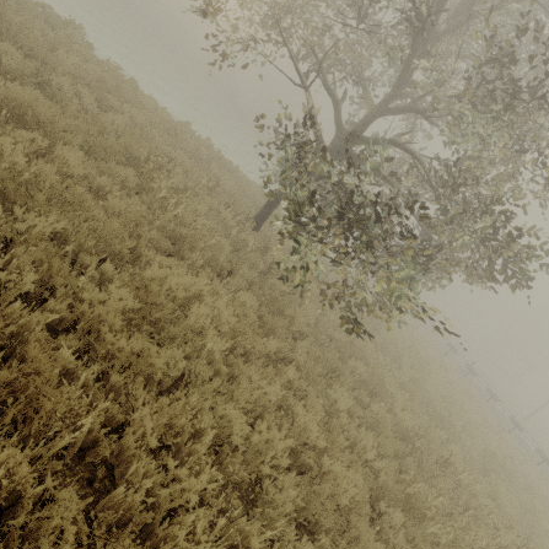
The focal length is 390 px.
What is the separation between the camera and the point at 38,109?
6.37 metres

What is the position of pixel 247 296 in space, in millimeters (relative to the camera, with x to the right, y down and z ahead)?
(-472, 385, 7368)

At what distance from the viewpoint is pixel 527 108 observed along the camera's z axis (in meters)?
6.37

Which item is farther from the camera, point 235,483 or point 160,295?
point 160,295

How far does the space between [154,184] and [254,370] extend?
4425mm

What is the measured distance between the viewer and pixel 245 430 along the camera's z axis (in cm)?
461

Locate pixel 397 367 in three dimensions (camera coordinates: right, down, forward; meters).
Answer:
(4.00, 2.98, 12.63)

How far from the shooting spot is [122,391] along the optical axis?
158 inches

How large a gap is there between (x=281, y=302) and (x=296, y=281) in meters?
1.87

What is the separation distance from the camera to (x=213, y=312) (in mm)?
6160

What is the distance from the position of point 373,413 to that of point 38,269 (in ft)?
21.8

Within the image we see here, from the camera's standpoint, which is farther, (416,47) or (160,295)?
(416,47)

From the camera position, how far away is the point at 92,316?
4078mm

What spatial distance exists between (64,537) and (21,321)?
1797 millimetres

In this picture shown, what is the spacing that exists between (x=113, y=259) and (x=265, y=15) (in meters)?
9.33

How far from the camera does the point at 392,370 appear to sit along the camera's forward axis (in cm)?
1271

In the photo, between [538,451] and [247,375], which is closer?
[247,375]

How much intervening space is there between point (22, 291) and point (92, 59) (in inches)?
449

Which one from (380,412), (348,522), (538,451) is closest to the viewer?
(348,522)

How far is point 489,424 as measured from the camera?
1884 cm

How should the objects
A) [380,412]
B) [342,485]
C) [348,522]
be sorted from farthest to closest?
1. [380,412]
2. [348,522]
3. [342,485]

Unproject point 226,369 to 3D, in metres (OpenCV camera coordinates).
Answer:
(-0.63, 1.27, 5.52)
